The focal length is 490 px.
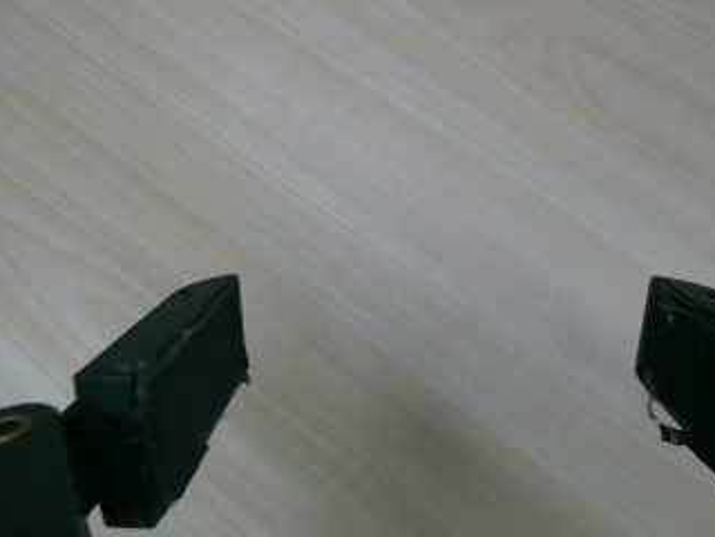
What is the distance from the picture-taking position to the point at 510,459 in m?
0.15

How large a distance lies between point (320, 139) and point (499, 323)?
9.4 cm

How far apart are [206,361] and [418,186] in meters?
0.12

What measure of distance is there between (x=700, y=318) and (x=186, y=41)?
0.20 m

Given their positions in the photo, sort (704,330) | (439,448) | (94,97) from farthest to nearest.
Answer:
(94,97), (439,448), (704,330)

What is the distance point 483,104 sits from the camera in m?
0.19

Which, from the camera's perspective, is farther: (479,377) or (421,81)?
(421,81)

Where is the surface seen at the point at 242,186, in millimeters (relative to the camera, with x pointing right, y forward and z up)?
(-41, 178, 29)

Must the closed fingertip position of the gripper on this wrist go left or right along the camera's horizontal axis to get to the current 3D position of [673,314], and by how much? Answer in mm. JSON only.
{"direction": "right", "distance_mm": 35}

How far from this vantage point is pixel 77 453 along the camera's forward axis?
0.06 meters

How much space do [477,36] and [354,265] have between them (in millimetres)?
114

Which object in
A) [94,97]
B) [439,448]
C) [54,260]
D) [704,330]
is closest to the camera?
[704,330]

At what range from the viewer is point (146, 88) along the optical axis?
192 mm

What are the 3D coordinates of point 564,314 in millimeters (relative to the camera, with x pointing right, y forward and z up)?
(71, 160, -16)

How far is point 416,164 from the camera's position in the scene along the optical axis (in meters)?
0.18

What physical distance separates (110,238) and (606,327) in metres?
0.17

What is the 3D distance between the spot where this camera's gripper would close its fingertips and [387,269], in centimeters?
5.6

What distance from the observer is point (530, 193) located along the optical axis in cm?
17.6

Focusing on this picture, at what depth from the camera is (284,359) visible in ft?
0.52

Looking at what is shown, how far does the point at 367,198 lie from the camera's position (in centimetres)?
17.5

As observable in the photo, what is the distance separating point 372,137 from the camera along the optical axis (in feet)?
0.60

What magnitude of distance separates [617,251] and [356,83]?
0.387 ft

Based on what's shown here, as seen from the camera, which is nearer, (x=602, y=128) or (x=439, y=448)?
(x=439, y=448)

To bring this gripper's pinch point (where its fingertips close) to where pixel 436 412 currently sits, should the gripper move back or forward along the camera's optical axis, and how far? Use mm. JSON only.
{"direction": "forward", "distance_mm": 39}

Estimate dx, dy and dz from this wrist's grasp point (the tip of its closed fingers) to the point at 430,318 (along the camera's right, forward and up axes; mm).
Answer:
(6, 50, -10)

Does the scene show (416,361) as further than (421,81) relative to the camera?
No

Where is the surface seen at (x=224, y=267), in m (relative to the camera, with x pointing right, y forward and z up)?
(-0.044, 0.168, 0.000)
